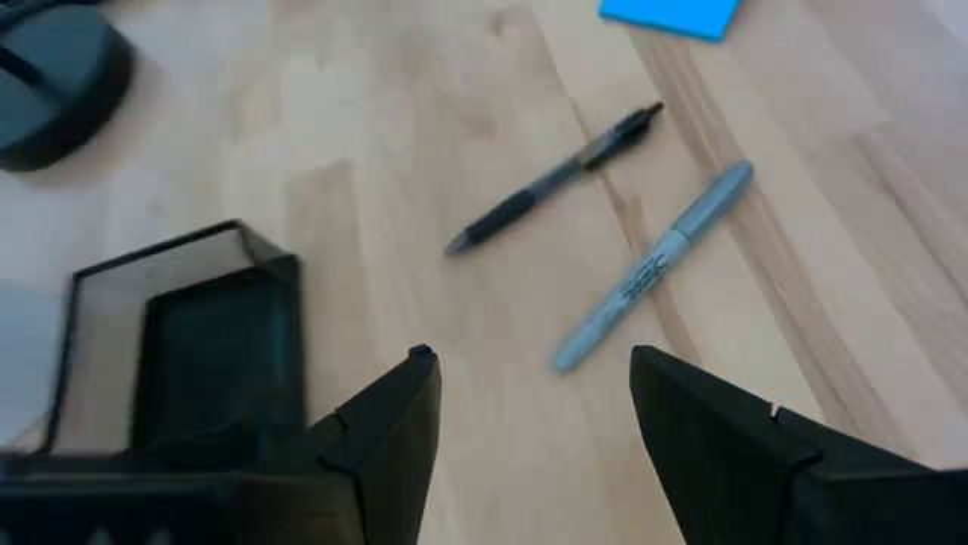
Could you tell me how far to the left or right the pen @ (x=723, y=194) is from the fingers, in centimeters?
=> 10.5cm right
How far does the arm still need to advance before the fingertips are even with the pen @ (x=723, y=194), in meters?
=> 0.142m
